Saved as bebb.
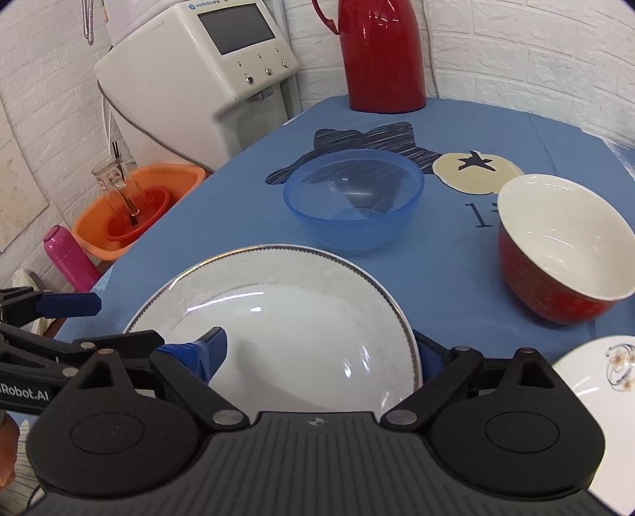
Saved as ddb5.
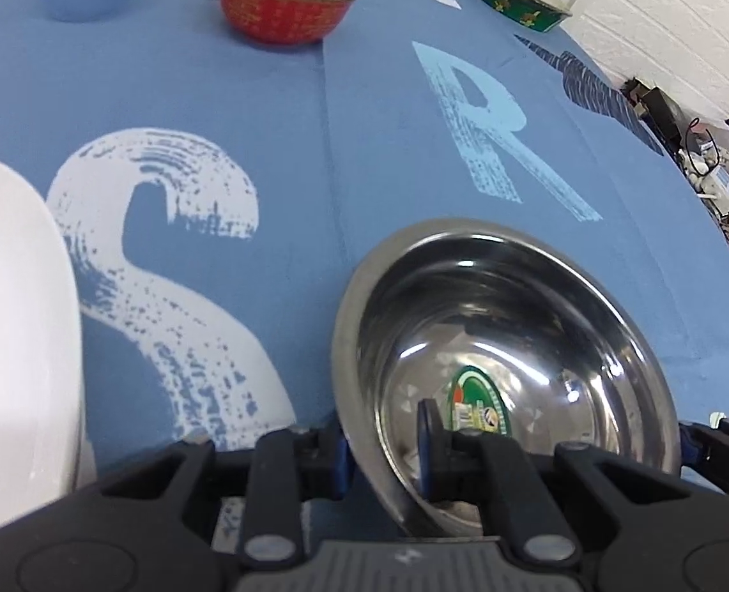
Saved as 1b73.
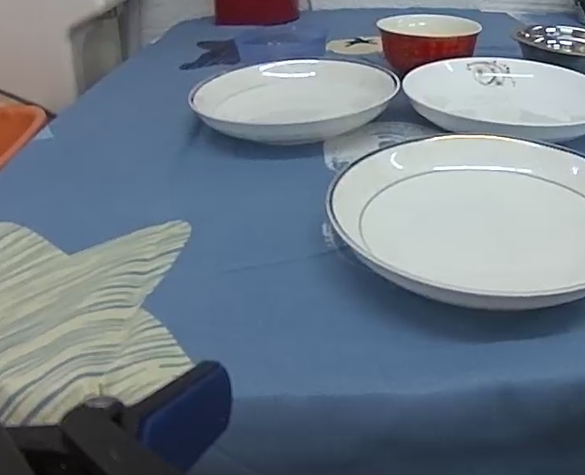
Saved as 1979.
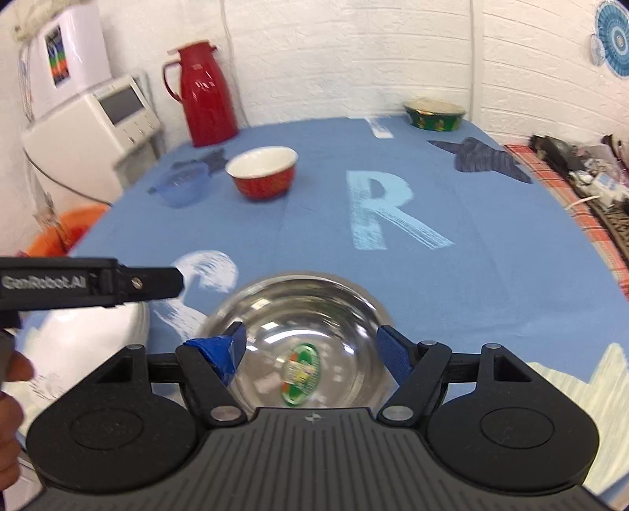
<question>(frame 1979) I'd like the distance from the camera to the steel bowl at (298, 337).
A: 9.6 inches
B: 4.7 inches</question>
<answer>A: 9.6 inches</answer>
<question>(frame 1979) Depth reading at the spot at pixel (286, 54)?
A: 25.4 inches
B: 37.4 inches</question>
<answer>A: 25.4 inches</answer>
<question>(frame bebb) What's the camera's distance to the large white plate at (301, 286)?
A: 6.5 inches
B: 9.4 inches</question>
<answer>A: 6.5 inches</answer>
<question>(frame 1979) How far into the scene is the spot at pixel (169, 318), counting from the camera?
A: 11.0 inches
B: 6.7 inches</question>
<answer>A: 11.0 inches</answer>
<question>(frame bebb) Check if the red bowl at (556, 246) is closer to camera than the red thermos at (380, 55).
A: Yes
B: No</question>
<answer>A: Yes</answer>
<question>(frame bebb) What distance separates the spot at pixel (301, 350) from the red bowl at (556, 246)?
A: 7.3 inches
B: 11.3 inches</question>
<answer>A: 7.3 inches</answer>
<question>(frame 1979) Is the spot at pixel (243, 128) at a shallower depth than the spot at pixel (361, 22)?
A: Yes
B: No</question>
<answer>B: No</answer>
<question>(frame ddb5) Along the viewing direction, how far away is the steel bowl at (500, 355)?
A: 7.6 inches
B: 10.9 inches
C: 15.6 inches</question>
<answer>A: 7.6 inches</answer>
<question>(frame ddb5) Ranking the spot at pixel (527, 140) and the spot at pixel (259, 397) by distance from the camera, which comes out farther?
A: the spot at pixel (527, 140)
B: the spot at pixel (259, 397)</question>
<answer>A: the spot at pixel (527, 140)</answer>
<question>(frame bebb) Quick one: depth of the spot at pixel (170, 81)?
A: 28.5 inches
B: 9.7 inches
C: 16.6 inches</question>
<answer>C: 16.6 inches</answer>
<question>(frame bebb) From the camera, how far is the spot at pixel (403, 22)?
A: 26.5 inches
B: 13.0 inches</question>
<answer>B: 13.0 inches</answer>
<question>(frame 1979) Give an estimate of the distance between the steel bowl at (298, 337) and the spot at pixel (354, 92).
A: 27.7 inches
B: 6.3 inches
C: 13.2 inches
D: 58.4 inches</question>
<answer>A: 27.7 inches</answer>
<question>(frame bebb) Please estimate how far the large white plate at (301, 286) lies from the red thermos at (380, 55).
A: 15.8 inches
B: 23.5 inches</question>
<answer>A: 15.8 inches</answer>
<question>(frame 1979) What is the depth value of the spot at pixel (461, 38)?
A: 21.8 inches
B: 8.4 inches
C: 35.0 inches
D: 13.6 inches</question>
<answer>A: 21.8 inches</answer>
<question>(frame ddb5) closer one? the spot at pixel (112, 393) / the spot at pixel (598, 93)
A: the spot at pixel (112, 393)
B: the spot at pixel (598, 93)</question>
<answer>A: the spot at pixel (112, 393)</answer>
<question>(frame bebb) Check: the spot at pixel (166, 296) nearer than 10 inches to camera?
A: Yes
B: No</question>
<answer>A: Yes</answer>
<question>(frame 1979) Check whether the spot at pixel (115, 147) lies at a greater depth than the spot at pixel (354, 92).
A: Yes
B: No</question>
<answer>B: No</answer>
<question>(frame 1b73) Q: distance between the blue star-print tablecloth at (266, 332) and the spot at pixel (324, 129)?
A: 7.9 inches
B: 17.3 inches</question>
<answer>A: 7.9 inches</answer>
